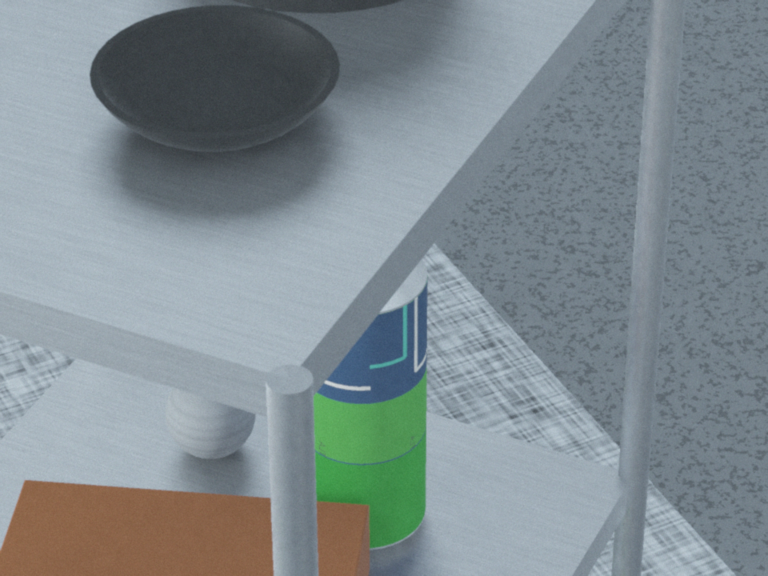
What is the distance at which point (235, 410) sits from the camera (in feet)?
3.603

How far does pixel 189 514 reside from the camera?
103.6 cm

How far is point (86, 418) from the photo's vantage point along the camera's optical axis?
114.3 centimetres

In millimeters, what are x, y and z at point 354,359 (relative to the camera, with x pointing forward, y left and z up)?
(1005, 12, -28)

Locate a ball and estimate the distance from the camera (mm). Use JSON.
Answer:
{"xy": [206, 425], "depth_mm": 1095}

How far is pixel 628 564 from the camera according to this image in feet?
3.720

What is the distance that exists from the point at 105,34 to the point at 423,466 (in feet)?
0.915

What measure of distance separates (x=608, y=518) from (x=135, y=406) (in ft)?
0.731

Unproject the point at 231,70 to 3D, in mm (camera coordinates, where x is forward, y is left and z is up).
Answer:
(839, 51, 72)

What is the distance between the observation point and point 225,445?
1101 millimetres

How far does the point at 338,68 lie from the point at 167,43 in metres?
0.064

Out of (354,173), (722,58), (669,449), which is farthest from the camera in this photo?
(722,58)

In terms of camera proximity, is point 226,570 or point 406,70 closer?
point 406,70

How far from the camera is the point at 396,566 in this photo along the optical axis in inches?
41.91

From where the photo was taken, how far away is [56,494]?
3.433 feet

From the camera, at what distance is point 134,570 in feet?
3.314

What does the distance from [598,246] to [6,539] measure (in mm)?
1972

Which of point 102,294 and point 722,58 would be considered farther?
point 722,58
